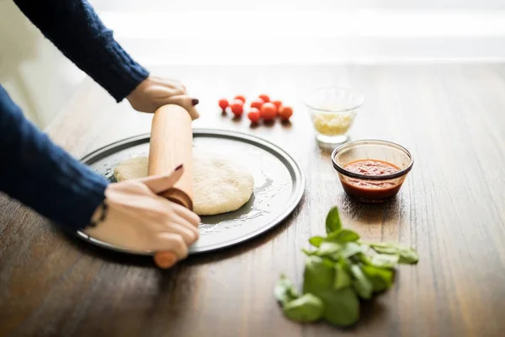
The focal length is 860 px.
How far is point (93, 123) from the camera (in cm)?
144.3
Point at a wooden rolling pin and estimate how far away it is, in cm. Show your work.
Location: (170, 158)
Edge pixels: (172, 104), (172, 264)
Apparent size = 264 - 104 = 160 px
Actual size ~ 21.6 cm
Distance = focal length * actual size / apparent size = 860 * 21.6 / 160 = 116.1 cm
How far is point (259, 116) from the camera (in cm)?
143.5
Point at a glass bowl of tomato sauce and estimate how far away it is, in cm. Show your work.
Location: (372, 168)
Edge pixels: (333, 167), (409, 170)
Apparent size = sqrt((409 - 333)**2 + (170 - 167)**2) = 76 px
Actual size ~ 10.5 cm
Distance = focal length * actual size / apparent size = 860 * 10.5 / 76 = 118.8 cm
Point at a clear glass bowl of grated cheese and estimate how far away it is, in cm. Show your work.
Location: (332, 114)
Edge pixels: (326, 147), (338, 88)
Apparent size = sqrt((338 - 326)**2 + (147 - 88)**2) = 60 px
Actual size ~ 9.4 cm
Distance = focal length * actual size / apparent size = 860 * 9.4 / 60 = 134.7 cm
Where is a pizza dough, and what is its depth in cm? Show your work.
Location: (206, 184)
Edge pixels: (117, 167), (252, 190)
Apparent size = sqrt((252 - 117)**2 + (190 - 167)**2) = 137 px
Actual size ~ 19.0 cm
Distance = focal length * actual size / apparent size = 860 * 19.0 / 137 = 119.3 cm
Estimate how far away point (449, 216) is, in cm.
113.9
